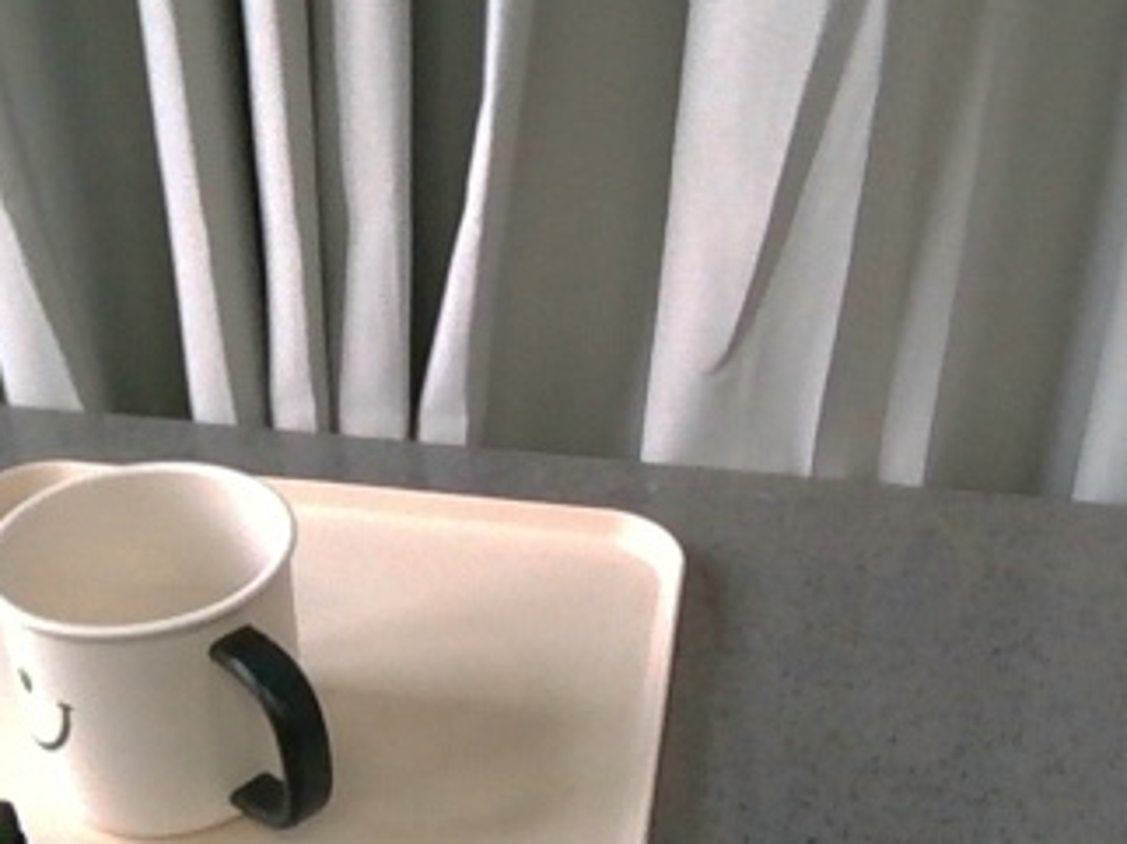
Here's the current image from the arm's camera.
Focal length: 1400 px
To fit around the mug, the fingers should spread 0.082 metres.
From the viewpoint of this photo, the tray is 0.528 metres away.
The object referred to as the mug is roughly 0.121 metres long.
